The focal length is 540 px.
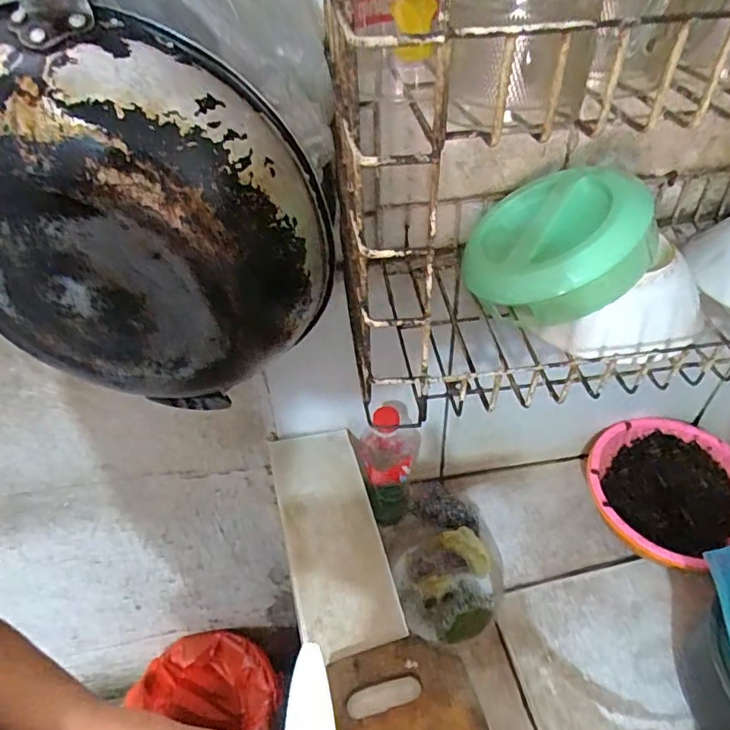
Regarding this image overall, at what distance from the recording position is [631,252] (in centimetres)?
38.2

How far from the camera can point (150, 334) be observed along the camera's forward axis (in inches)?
14.91

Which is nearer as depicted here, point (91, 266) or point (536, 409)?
point (91, 266)

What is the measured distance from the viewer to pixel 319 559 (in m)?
0.588

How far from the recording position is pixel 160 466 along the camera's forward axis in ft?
2.367

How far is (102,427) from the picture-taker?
2.138 ft

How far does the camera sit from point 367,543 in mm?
582

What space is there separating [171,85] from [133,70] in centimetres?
2.1

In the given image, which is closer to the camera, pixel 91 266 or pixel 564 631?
pixel 91 266

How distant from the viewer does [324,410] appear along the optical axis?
67.4cm

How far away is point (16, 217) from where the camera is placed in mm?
323

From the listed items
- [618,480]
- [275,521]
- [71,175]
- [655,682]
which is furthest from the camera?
[275,521]

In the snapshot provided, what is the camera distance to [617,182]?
16.06 inches

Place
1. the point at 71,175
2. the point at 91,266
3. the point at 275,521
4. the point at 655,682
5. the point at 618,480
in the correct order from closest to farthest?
the point at 71,175
the point at 91,266
the point at 655,682
the point at 618,480
the point at 275,521

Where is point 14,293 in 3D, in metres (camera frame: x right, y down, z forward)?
(-0.240, -0.049, 0.368)

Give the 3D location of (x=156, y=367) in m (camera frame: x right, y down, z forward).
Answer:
(-0.158, 0.002, 0.407)

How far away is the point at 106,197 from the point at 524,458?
2.210 feet

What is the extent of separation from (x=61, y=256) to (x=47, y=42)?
0.385 feet

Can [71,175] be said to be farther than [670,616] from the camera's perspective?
No

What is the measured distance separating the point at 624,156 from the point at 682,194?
3.40 inches

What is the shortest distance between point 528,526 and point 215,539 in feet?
1.609

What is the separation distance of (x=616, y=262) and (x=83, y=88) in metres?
0.352

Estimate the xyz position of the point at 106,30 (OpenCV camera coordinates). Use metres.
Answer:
(-0.147, -0.191, 0.307)
